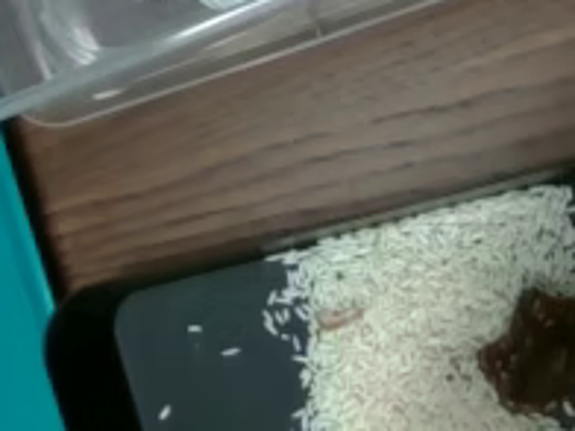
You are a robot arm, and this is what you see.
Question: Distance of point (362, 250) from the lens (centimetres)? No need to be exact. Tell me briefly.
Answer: From where the picture was taken, point (362, 250) is about 34 cm away.

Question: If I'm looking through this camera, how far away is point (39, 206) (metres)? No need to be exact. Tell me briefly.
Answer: Along the camera's viewing axis, point (39, 206) is 0.37 m out.

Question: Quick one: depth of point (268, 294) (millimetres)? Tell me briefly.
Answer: Relative to the camera, point (268, 294) sits at a depth of 347 mm.

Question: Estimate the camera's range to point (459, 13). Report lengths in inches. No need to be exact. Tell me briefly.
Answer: Point (459, 13) sits 13 in from the camera.

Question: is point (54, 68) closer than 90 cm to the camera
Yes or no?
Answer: yes

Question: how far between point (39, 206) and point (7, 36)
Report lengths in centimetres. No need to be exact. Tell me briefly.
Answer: Point (39, 206) and point (7, 36) sit about 6 cm from each other.

